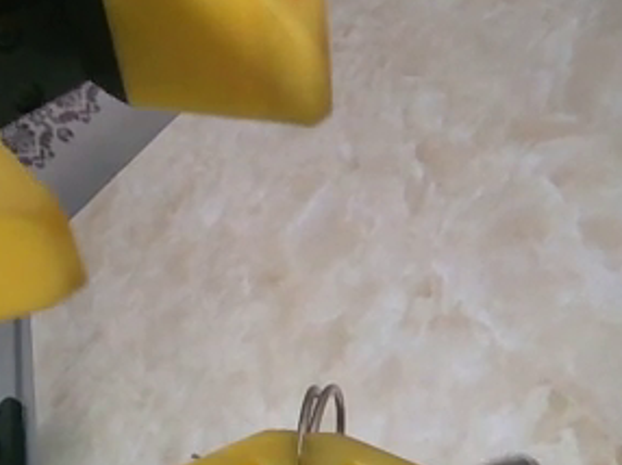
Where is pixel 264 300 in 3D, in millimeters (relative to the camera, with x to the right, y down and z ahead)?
(-27, 38, 489)

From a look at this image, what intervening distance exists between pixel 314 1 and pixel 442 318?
0.29m

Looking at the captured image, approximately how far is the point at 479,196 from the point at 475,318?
0.233 ft

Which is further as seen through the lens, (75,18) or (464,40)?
(464,40)

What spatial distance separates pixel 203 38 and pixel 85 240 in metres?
0.59

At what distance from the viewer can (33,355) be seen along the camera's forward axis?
63.3cm

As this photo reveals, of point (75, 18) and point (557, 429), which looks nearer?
point (75, 18)

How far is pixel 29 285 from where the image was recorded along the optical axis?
9.9cm

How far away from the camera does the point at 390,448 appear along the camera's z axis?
371mm

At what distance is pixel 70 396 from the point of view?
0.56m

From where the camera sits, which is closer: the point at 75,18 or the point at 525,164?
the point at 75,18

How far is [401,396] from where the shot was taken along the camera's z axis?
1.260 feet

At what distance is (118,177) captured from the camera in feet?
2.38

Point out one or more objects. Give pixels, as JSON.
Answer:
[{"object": "keyring", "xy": [320, 403]}]

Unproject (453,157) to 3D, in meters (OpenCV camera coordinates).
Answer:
(0.075, -0.040, 0.453)

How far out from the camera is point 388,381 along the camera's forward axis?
0.39 m

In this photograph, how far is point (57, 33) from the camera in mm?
168

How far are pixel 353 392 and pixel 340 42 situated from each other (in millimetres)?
293
